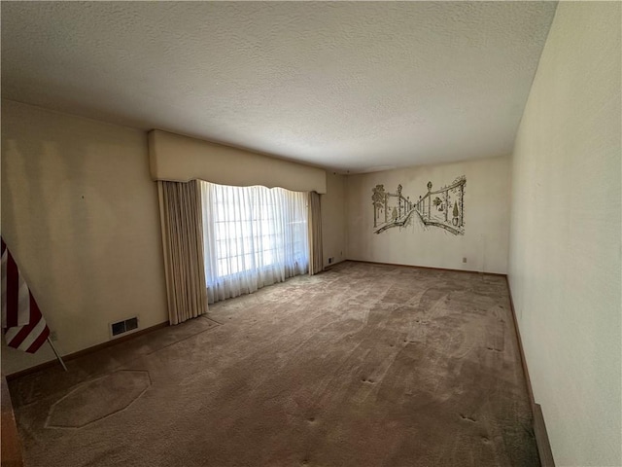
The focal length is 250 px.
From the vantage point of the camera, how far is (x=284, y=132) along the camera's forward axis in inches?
116

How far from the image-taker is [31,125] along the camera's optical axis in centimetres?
215

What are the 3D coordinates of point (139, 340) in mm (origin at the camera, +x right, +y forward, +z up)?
(-1850, 2715, -1148)

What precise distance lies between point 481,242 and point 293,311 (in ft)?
13.1

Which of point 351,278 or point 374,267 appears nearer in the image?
point 351,278

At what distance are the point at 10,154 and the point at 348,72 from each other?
2.77 m

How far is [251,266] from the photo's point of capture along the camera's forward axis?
4262mm

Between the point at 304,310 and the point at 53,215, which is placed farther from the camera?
the point at 304,310

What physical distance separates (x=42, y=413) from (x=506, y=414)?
3089mm

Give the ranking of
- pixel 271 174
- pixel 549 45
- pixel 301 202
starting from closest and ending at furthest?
pixel 549 45, pixel 271 174, pixel 301 202

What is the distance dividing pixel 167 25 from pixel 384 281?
4468mm

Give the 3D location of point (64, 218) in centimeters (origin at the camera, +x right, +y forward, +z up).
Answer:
(-227, 232, 14)

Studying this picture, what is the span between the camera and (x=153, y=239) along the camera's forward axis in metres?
2.95

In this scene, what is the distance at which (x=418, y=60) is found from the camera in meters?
1.58

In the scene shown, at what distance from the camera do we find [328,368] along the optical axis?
2141mm

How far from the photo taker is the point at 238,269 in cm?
406

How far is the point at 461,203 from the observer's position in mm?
5070

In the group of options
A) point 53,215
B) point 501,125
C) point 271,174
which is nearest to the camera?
point 53,215

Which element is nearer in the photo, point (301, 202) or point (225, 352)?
point (225, 352)

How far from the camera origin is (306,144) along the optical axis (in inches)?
137

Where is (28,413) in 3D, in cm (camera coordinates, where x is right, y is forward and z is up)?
(-193, 172, -123)

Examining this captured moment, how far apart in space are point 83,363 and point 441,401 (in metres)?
3.05

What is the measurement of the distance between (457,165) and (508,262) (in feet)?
6.70
